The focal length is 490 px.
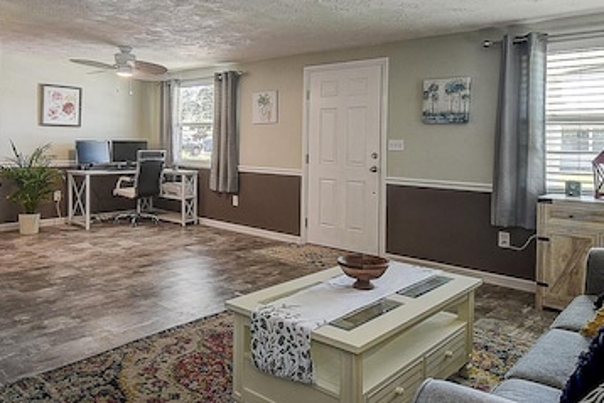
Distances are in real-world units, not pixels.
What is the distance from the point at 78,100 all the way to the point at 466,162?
17.1ft

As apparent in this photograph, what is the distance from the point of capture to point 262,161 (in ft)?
20.1

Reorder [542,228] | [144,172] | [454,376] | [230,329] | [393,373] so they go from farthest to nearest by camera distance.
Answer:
[144,172]
[542,228]
[230,329]
[454,376]
[393,373]

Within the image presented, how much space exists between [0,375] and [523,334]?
2.99 meters

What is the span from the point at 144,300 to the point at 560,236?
302 centimetres

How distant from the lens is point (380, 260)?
256 centimetres

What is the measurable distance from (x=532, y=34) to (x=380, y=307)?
115 inches

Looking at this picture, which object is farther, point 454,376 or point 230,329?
point 230,329

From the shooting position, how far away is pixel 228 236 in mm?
6023

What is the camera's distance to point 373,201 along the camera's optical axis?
17.0ft

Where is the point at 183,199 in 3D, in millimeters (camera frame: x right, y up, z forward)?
(-1631, 36, 6550)

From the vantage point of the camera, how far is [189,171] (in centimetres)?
675

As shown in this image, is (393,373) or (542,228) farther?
(542,228)

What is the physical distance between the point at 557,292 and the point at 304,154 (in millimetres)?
2828

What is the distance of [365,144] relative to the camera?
517 cm

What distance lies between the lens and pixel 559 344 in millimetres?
2047

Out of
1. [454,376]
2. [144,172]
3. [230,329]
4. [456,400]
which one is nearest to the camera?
[456,400]

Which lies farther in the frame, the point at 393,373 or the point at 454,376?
the point at 454,376

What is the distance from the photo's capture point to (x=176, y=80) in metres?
6.87

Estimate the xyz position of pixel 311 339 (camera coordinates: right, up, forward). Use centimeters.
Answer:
(2, -51, 192)

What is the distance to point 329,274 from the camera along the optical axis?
8.91ft

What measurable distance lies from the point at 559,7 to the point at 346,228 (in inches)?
111

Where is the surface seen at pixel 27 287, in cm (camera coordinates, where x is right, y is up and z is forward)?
(-217, -68, 376)
